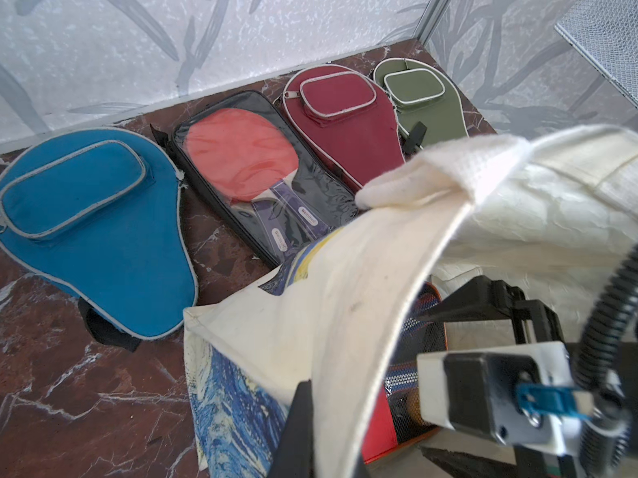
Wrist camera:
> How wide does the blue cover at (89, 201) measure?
The span of the blue cover at (89, 201) from edge to edge is 24.9 centimetres.
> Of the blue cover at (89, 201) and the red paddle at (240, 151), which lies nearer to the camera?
Of the red paddle at (240, 151) and the blue cover at (89, 201), the one nearer the lens is the blue cover.
